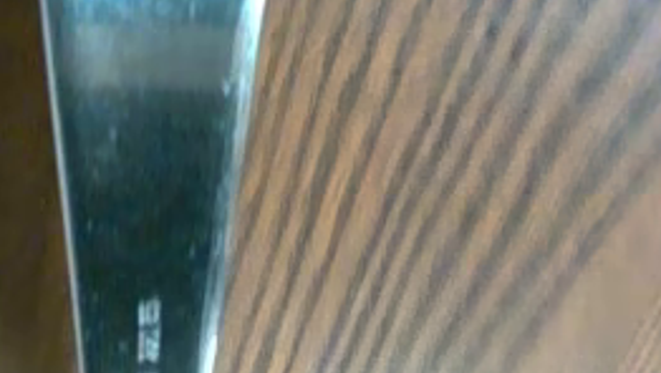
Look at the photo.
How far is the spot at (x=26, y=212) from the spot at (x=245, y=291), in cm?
2.7 cm.
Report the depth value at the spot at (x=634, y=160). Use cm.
9.8 cm.
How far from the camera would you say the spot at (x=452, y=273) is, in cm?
10.0 cm.
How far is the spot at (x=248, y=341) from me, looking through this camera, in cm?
9.8 cm.
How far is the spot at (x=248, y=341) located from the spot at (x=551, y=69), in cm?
4.4 cm.
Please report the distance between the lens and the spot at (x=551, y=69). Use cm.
9.1 cm.
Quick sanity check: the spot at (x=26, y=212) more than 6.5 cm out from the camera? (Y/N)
Y.
